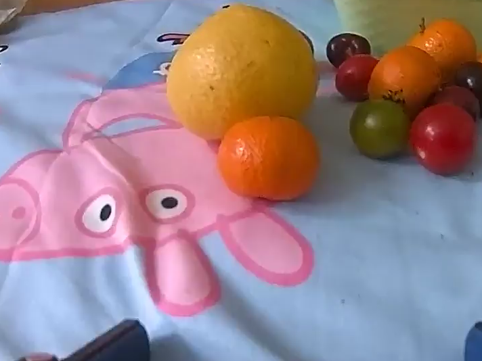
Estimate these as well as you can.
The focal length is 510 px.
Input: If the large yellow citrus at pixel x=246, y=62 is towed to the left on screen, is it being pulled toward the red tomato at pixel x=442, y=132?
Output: no
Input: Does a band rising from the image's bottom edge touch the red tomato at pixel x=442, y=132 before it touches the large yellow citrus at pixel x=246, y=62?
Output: yes
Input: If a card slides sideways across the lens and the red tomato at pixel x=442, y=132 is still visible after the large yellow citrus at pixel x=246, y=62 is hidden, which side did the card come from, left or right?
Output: left
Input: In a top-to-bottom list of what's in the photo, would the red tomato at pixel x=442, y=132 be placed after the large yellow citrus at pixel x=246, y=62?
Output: yes
